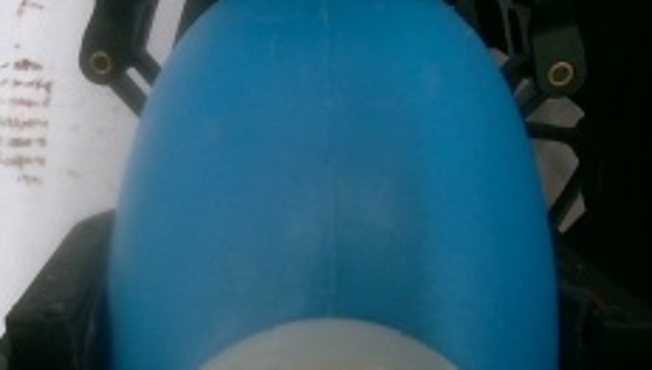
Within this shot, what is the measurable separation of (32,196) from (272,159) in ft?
1.055

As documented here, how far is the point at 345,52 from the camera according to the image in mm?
77

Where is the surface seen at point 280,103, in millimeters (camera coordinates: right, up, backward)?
(-6, 10, -74)

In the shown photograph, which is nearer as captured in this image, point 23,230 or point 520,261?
point 520,261

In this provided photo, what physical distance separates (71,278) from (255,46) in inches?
1.53

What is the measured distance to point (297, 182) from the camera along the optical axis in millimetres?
71

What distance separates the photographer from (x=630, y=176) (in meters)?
0.457

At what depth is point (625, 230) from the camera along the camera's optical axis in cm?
46.2

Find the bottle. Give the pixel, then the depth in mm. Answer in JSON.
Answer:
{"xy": [334, 224], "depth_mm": 69}

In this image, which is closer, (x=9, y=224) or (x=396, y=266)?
(x=396, y=266)

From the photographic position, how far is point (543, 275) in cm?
8.0

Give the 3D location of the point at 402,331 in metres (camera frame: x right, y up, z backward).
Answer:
(0.008, -0.016, -0.068)

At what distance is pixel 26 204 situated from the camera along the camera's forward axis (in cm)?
34.6

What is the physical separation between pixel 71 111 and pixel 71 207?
0.185 feet

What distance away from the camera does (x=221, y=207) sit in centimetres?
7.1

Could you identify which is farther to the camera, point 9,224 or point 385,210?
point 9,224

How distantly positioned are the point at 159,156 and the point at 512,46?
113 millimetres

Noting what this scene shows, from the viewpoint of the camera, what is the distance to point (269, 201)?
0.230 ft
